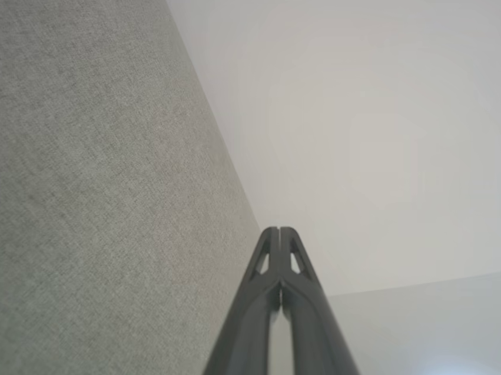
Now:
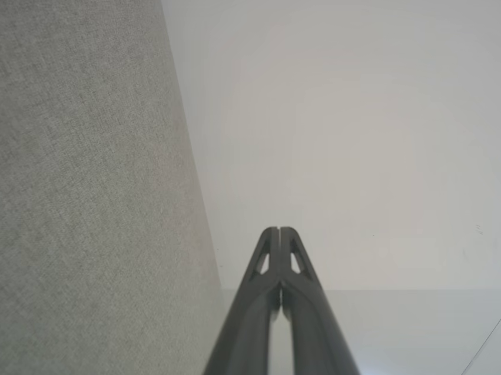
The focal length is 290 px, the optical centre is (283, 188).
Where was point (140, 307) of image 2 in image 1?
[221, 324]
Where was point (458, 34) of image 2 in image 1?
[472, 8]
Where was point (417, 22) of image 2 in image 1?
[427, 8]
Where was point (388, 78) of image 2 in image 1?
[411, 68]
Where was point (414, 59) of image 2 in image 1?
[432, 43]
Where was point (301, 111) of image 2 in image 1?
[332, 120]
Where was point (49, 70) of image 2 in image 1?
[119, 142]
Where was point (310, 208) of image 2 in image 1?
[360, 210]
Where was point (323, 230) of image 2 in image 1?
[378, 229]
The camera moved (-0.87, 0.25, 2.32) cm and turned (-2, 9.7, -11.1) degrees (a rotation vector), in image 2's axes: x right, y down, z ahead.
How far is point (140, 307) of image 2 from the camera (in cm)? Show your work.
In image 1: (221, 324)
Lens distortion: small
With the camera's turn undone = (221, 324) rotated by (2, -9.7, 11.1) degrees = (143, 300)
Shift in y = 300 - 307 = -7 px, too small to triangulate
Estimated depth ~ 24.7 cm
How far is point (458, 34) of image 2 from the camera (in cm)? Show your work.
In image 1: (472, 8)
Lens distortion: too large to triangulate
Estimated depth ~ 40.6 cm
